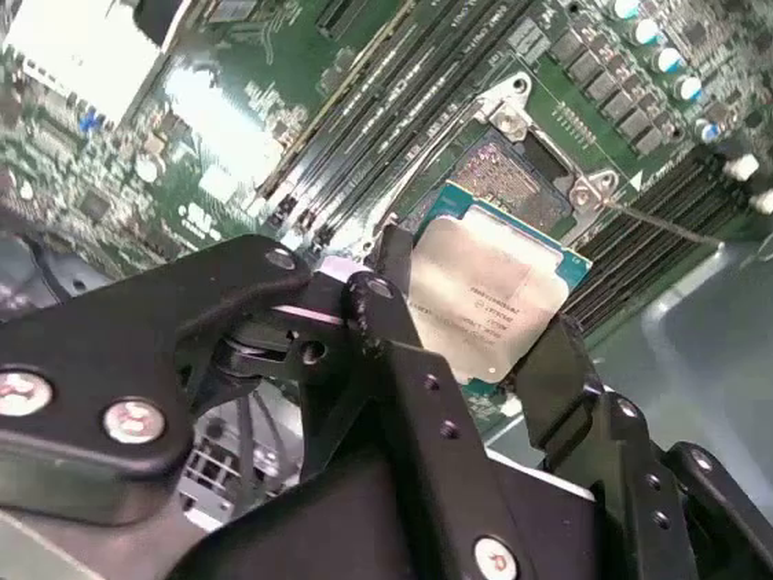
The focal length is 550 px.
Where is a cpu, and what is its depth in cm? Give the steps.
Pixel: (487, 311)
Opposite edges: (411, 251), (543, 329)
Size in the image = √((543 − 411)² + (329 − 251)²) = 153 px
Physical size ≈ 4.3 cm
Distance from the camera = focal length × physical size / size in the image = 550 × 4.3 / 153 = 15.5 cm
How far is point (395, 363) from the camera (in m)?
0.086
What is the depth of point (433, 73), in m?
0.214
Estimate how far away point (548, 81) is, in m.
0.217
